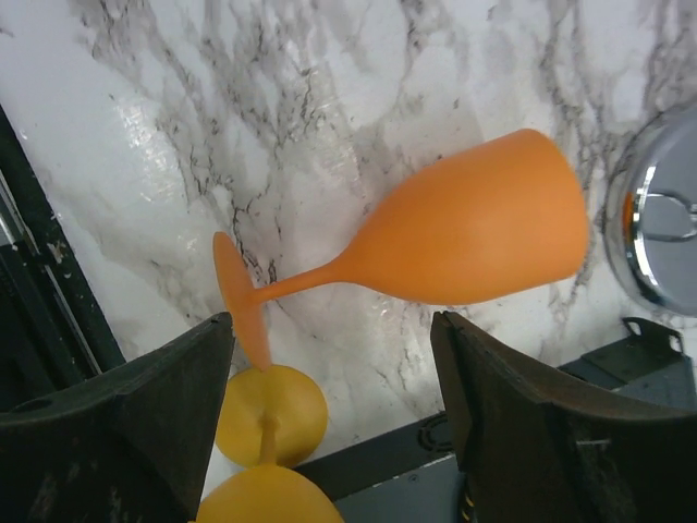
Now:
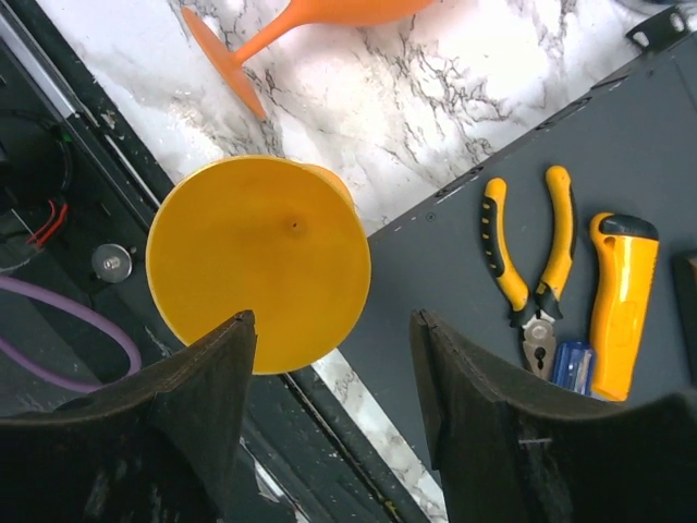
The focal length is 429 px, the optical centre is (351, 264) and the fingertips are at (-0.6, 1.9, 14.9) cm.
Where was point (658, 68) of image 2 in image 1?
[653, 383]
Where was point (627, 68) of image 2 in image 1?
[623, 363]
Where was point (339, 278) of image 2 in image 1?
out of view
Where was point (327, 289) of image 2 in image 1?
out of view
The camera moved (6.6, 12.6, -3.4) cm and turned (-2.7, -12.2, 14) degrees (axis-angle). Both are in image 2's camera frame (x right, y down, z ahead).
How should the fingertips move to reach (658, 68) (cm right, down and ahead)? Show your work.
In image 1: (653, 383)
Lens distortion: small
Corrected for the turn = (653, 383) rotated by (2.7, 12.2, -14) degrees = (836, 280)
Shift in y = 280 - 68 = 212 px
Pixels from centre = 280 - 264 = 16 px
Depth = (focal length * move down - pixels from centre * move ahead) / shift = (429 * 12.6 - 16 * (-3.4)) / 212 = (5405.4 - (-54.4)) / 212 = 5459.8 / 212 = 25.8 cm
Right of the camera ~ 18.8 cm
Down from the camera ~ -12.0 cm
Offset = (right, down, depth) - fingertips = (18.8, -12.0, 25.8) - (-0.6, 1.9, 14.9) = (19.4, -13.9, 10.9) cm
If I closed now, would that point be between the fingertips? no
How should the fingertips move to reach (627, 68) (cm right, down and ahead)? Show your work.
In image 1: (623, 363)
Lens distortion: small
Corrected for the turn = (623, 363) rotated by (2.7, 12.2, -14) degrees = (788, 265)
Shift in y = 265 - 68 = 197 px
Pixels from centre = 265 - 264 = 1 px
Depth = (focal length * move down - pixels from centre * move ahead) / shift = (429 * 12.6 - 1 * (-3.4)) / 197 = (5405.4 - (-3.4)) / 197 = 5408.8 / 197 = 27.5 cm
Right of the camera ~ 18.0 cm
Down from the camera ~ -12.8 cm
Offset = (right, down, depth) - fingertips = (18.0, -12.8, 27.5) - (-0.6, 1.9, 14.9) = (18.6, -14.7, 12.6) cm
If I closed now, would that point be between the fingertips? no
